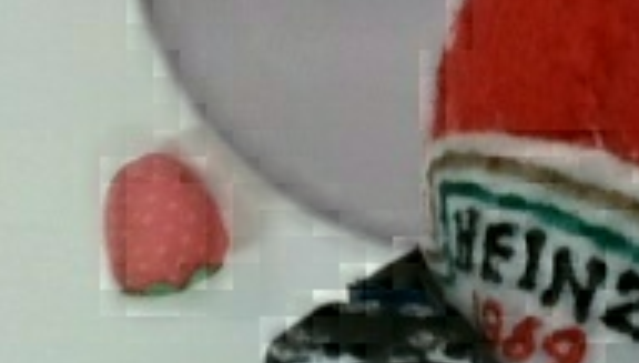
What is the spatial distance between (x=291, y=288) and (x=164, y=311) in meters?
0.046

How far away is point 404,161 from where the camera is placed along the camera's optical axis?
374mm

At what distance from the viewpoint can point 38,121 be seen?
0.380m

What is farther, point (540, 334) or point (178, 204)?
point (178, 204)

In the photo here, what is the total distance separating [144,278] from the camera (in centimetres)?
37.5

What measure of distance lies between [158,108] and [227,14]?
4.2 cm

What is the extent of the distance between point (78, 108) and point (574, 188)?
0.967 ft

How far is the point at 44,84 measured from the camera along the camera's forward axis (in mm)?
379

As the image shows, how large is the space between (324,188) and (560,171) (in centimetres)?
27.1

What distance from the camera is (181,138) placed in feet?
1.239

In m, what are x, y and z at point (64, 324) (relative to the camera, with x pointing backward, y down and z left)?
(-0.388, 0.051, 0.091)

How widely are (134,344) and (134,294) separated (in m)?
0.019

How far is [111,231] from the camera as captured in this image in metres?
0.378

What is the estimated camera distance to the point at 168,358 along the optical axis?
38.4 cm

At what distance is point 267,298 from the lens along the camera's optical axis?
1.247 ft

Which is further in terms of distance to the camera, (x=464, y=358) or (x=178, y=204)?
(x=178, y=204)

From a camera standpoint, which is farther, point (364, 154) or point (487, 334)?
point (364, 154)

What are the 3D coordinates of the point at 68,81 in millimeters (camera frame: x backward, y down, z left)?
(-378, -36, 90)

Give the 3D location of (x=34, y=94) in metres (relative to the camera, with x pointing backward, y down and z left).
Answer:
(-0.379, -0.031, 0.101)

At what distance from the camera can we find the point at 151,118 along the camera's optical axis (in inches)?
14.85

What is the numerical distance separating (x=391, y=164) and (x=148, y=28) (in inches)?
3.95
